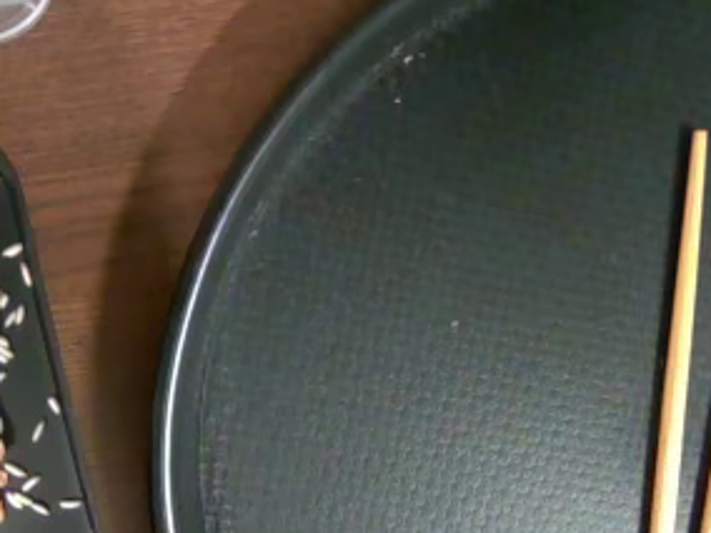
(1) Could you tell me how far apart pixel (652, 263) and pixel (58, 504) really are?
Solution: 217 millimetres.
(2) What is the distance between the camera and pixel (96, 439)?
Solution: 254 millimetres.
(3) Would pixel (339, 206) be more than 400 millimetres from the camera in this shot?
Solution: Nope.
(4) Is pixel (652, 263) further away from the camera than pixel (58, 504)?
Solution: Yep.
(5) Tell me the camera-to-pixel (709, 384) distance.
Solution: 302 millimetres.
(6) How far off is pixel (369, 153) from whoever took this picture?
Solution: 265 millimetres.
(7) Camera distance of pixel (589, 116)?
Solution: 282 millimetres.
